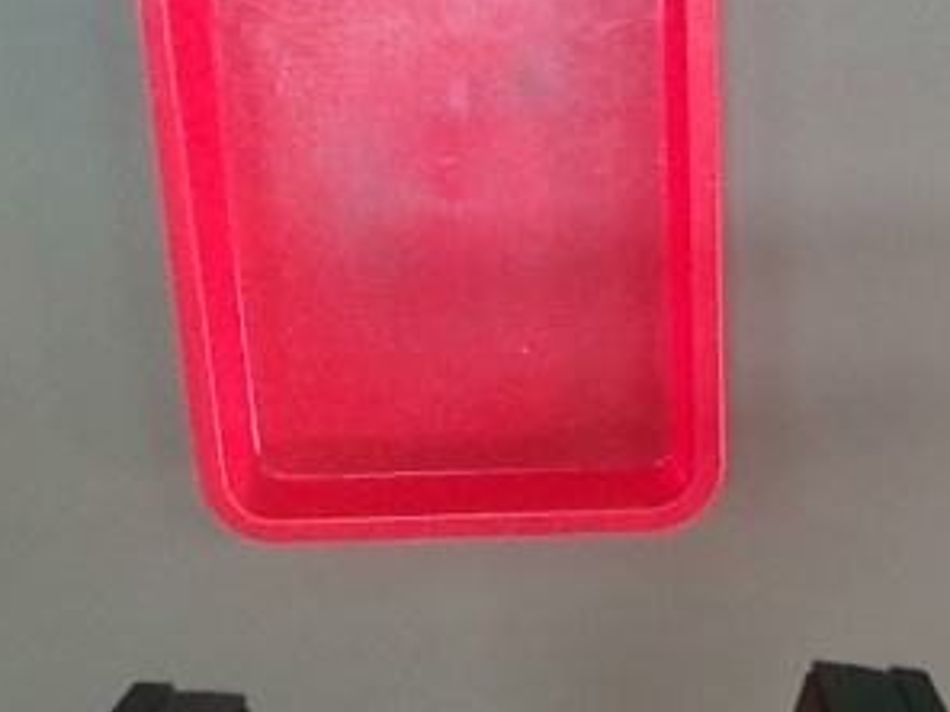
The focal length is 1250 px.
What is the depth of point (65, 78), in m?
0.604
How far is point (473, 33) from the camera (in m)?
0.596
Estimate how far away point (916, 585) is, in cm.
66.7
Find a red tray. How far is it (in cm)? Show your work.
Pixel: (431, 59)
Edges: (166, 201), (718, 182)
Span in pixels = √((718 - 166)² + (201 - 182)²) = 552 px
True span ≈ 26.3 cm
Depth = focal length × true span / span in pixels = 1250 × 26.3 / 552 = 59.6 cm
